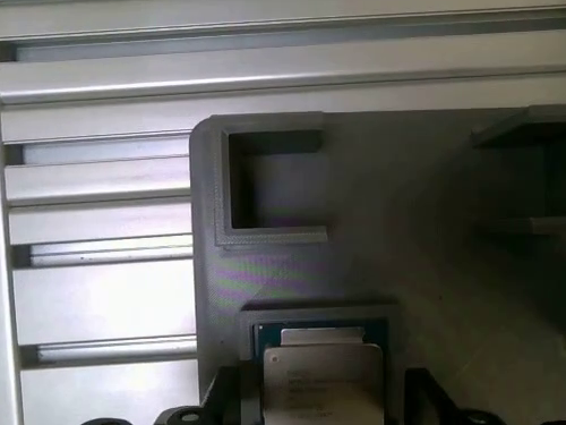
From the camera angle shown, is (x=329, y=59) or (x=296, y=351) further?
(x=329, y=59)

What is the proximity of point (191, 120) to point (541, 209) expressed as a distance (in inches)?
5.40

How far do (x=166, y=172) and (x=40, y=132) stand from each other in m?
0.053

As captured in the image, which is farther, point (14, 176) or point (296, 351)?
point (14, 176)

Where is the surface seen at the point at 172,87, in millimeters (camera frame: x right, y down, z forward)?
(-43, -48, 176)

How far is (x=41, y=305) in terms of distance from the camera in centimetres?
17.4

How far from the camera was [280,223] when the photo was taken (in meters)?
0.168

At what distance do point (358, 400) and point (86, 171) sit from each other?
0.436ft

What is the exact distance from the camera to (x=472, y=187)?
6.55 inches

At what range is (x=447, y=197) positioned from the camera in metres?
0.167

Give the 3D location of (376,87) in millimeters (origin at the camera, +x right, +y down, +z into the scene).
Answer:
(36, -48, 174)

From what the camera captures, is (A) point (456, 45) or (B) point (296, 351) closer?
(B) point (296, 351)

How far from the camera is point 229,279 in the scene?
0.165 meters

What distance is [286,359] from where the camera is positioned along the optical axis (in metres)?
0.150

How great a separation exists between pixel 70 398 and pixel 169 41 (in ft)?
0.479

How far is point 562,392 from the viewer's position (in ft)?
0.536

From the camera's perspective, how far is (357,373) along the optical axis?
0.490ft

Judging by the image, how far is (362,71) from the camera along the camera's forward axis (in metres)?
0.175

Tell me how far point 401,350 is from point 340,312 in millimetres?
28

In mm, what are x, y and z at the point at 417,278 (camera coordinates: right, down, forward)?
(50, 25, 166)
